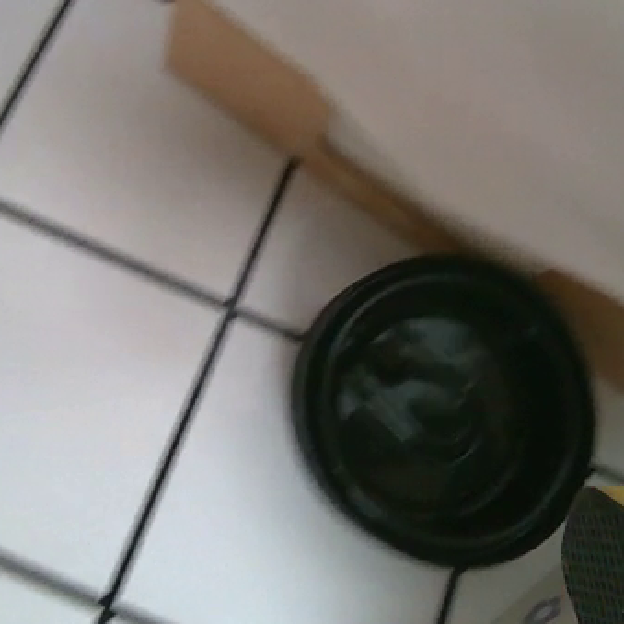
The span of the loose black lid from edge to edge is 8.9 centimeters.
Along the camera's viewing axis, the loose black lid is 22.8 centimeters out.
